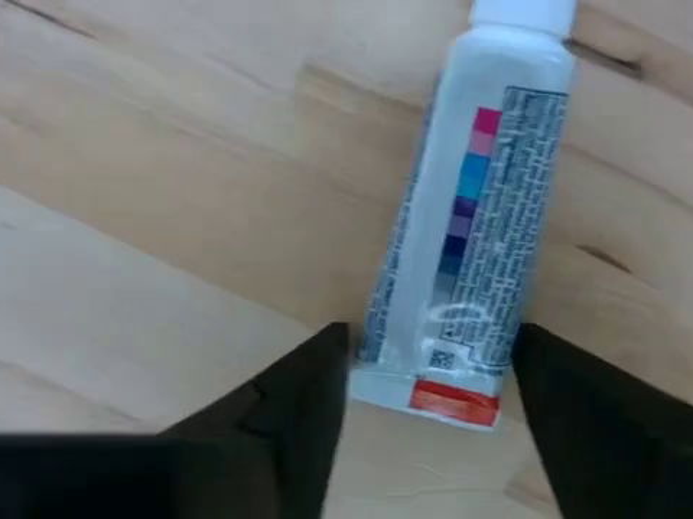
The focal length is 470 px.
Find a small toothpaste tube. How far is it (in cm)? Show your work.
Pixel: (430, 369)
Opposite edges: (409, 188), (541, 219)
Size in pixels = √((541 − 409)² + (219 − 188)²) = 136 px
True size ≈ 2.5 cm
Depth = focal length × true size ÷ size in pixels = 470 × 2.5 ÷ 136 = 8.6 cm
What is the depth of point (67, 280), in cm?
10.4
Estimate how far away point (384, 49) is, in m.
0.09
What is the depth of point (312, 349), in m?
0.09
